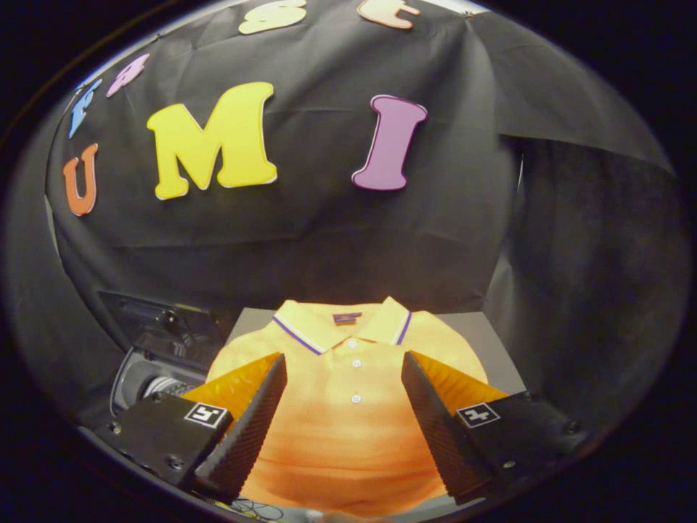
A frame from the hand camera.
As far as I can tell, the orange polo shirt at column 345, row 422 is 14.6 centimeters from the camera.
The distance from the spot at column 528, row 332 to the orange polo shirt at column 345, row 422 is 53.7 centimeters.
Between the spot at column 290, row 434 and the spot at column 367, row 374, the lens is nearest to the spot at column 290, row 434.
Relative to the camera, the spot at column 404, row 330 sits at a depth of 24.7 centimeters.
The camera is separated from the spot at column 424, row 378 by 10.8 centimeters.
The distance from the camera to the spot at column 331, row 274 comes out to 70.0 centimeters.
